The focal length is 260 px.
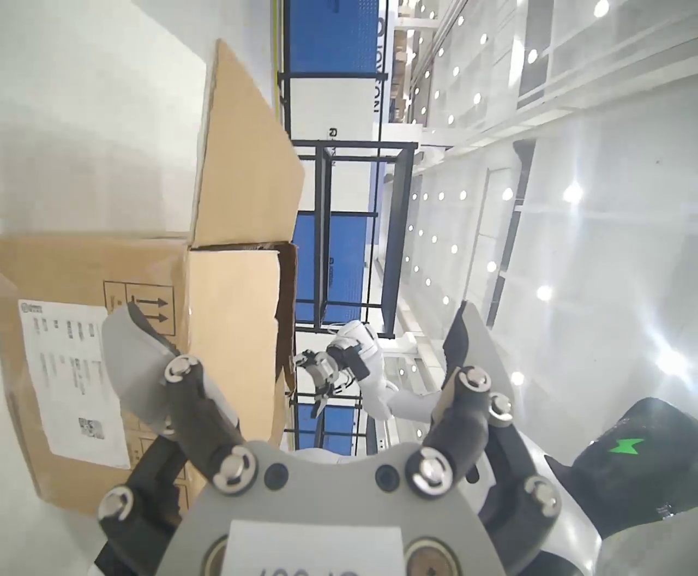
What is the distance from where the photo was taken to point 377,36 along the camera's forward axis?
8.112ft

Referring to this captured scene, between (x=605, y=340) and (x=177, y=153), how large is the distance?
455.3cm

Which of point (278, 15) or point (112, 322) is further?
point (278, 15)

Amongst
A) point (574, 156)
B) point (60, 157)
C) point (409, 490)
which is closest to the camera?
point (409, 490)

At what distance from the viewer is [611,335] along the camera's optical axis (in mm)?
2963

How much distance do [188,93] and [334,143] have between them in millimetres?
655

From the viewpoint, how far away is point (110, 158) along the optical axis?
10.13 inches

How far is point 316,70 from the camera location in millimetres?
2643

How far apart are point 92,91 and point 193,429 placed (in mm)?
336

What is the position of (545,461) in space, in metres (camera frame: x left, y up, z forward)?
(-0.385, -0.305, 0.444)

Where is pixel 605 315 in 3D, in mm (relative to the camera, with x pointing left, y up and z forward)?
(-3381, -275, 3044)

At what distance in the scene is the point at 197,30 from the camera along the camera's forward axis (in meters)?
1.284

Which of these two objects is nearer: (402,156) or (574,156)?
(402,156)

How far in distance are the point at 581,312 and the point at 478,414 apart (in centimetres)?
459.5

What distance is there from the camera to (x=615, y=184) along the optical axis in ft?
9.412

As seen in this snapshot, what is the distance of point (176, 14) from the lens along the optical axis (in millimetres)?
1108

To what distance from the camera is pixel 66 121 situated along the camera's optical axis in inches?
8.03
